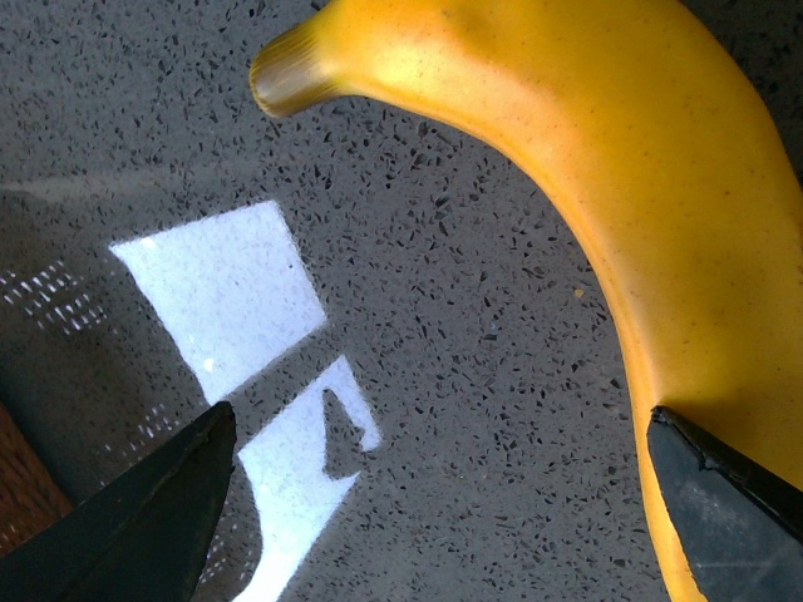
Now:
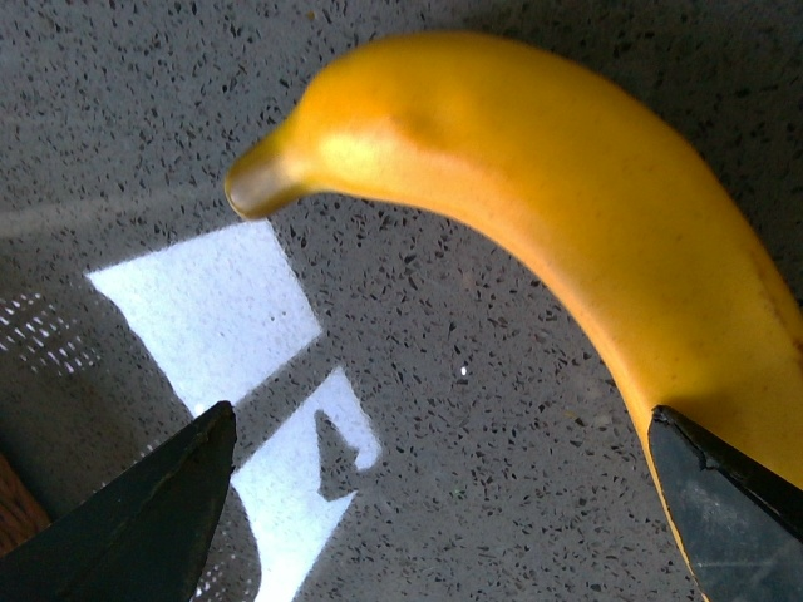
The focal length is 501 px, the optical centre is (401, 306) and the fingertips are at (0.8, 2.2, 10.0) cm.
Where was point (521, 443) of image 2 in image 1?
[549, 405]
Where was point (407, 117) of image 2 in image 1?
[459, 14]
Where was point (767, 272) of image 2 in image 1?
out of view
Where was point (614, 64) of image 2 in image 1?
out of view
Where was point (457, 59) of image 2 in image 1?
out of view
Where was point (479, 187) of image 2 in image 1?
[524, 104]
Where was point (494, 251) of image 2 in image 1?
[534, 193]
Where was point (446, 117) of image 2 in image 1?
[502, 19]
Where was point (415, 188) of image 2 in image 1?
[454, 99]
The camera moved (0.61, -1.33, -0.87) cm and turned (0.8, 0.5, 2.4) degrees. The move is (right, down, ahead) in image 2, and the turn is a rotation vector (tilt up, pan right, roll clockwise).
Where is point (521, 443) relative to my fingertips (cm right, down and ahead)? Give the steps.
In image 1: (549, 405)
Lens distortion: small
With the camera's turn undone = (549, 405) rotated by (-0.8, -0.5, -2.4) degrees = (549, 406)
Disparity in y = 406 - 443 = -37 px
Pixels from centre = 406 - 306 = 100 px
Depth = (focal length · move down - pixels from centre · move ahead) / disparity = (501 · (-1.33) - 100 · (-0.87)) / (-37) = (-666.33 - (-87)) / (-37) = -579.33 / (-37) = 15.7 cm
Right of the camera = (x - centre x) · depth / focal length = (521 - 401) · 15.7 / 501 = 3.8 cm
Down from the camera = (y - centre y) · depth / focal length = (443 - 306) · 15.7 / 501 = 4.3 cm
From the fingertips = (right, down, depth) - fingertips = (3.8, 4.3, 15.7) - (0.8, 2.2, 10.0) = (3.0, 2.1, 5.7) cm
If I closed now, would that point be between the fingertips? no
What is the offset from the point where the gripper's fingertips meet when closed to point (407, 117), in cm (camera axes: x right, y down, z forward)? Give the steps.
In image 1: (459, 14)
Lens distortion: small
With the camera's turn undone = (459, 14) rotated by (-0.8, -0.5, -2.4) degrees = (442, 21)
Disparity in y = 21 - 117 = -96 px
Pixels from centre = 21 - 306 = -285 px
Depth = (focal length · move down - pixels from centre · move ahead) / disparity = (501 · (-1.33) - (-285) · (-0.87)) / (-96) = (-666.33 - 247.95) / (-96) = -914.28 / (-96) = 9.5 cm
Right of the camera = (x - centre x) · depth / focal length = (407 - 401) · 9.5 / 501 = 0.1 cm
Down from the camera = (y - centre y) · depth / focal length = (117 - 306) · 9.5 / 501 = -3.6 cm
From the fingertips = (right, down, depth) - fingertips = (0.1, -3.6, 9.5) - (0.8, 2.2, 10.0) = (-0.7, -5.8, -0.5) cm
If I closed now, would that point be between the fingertips? no
